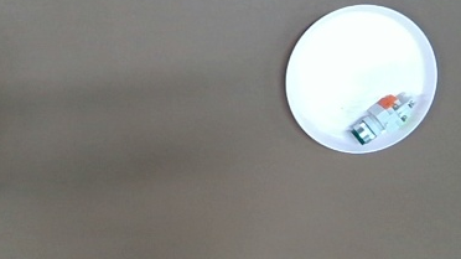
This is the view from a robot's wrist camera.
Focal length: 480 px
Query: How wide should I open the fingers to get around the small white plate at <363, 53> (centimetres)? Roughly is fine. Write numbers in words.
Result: nineteen centimetres
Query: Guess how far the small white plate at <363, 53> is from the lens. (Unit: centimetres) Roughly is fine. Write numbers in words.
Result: sixty centimetres
